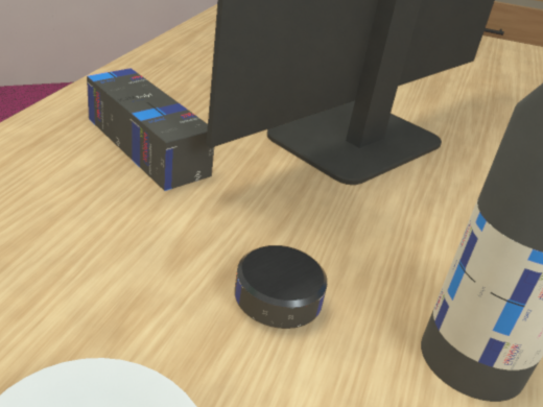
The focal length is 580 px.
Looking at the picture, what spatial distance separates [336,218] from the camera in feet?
2.26

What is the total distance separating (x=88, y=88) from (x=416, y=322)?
52.4cm

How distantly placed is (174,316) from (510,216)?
28.9 cm

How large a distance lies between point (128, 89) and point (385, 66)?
0.34 meters

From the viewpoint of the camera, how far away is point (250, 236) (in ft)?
2.10

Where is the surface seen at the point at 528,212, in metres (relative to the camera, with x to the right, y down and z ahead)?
(0.170, 0.006, 0.409)

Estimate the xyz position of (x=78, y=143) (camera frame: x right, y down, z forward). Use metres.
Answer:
(-0.260, -0.081, 0.753)

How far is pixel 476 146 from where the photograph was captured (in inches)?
35.09

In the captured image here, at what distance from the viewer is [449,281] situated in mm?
491

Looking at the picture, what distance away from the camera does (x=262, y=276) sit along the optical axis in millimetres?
536

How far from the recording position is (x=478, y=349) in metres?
0.48

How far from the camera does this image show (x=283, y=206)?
69.6cm

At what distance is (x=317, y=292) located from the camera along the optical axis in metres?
0.53

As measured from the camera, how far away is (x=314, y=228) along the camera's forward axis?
668 mm

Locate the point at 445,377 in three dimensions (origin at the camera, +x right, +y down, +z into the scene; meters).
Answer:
(0.144, 0.146, 0.509)

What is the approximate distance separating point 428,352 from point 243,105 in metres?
0.32
